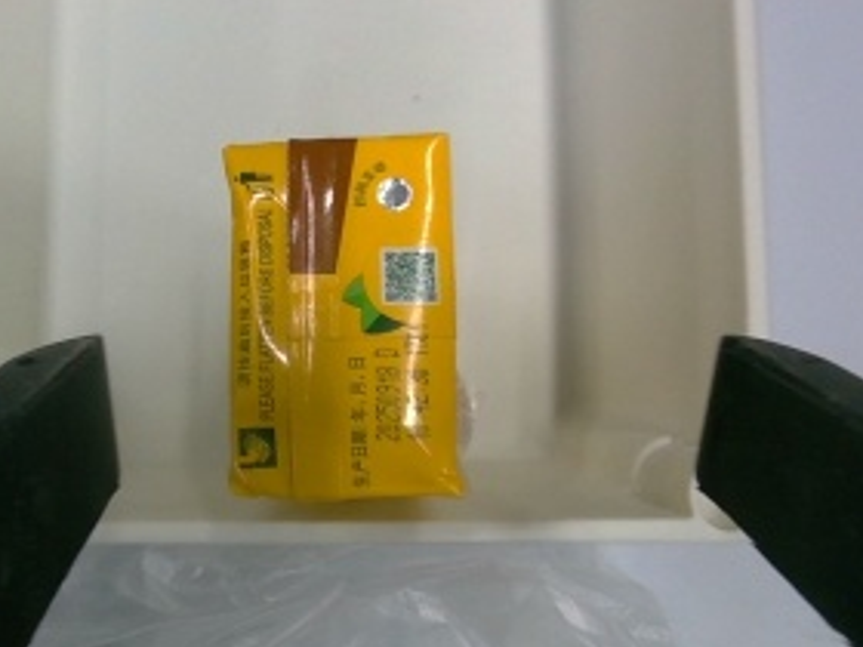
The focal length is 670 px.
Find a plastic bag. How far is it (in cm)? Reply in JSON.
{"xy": [189, 630], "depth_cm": 20.2}
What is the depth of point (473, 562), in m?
0.211
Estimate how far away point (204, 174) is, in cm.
22.4
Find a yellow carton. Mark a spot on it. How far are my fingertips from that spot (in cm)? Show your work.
Where the fingertips would meet: pixel (421, 383), depth ~ 11.2 cm
Yellow carton: pixel (343, 278), depth ~ 11.3 cm
Ahead = object depth - fingertip depth = 11.3 - 11.2 = 0.1 cm
Right of the fingertips ~ -1.3 cm
Down from the fingertips ~ -1.8 cm
Total distance = sqrt(ahead**2 + right**2 + down**2) = sqrt(0.1**2 + (-1.3)**2 + (-1.8)**2) = 2.2 cm
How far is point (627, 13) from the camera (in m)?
0.194
